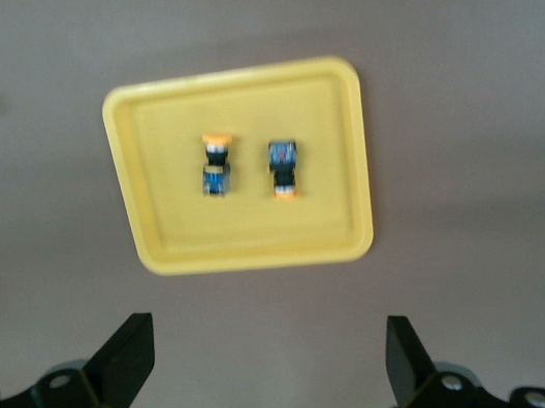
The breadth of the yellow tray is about 0.332 m.
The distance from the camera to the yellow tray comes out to 0.588 m.
